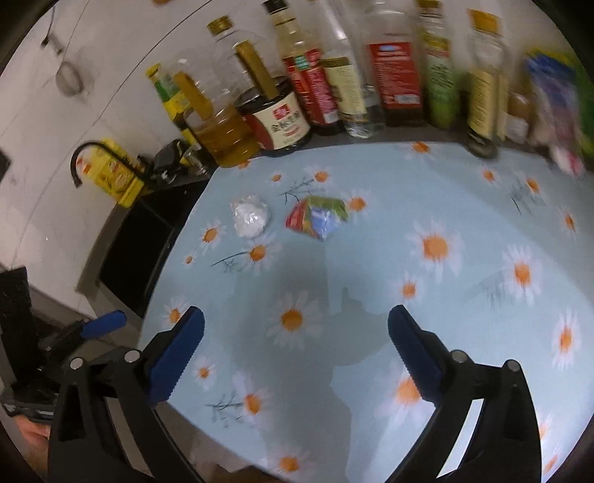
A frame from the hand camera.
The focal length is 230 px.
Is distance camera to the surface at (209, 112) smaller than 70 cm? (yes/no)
yes
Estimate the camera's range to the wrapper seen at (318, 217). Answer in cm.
24.2 cm
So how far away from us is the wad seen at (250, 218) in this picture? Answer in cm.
26.5 cm
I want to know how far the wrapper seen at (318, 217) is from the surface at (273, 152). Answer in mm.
184 mm
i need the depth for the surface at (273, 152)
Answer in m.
0.361 m
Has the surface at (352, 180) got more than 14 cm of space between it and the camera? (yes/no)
yes
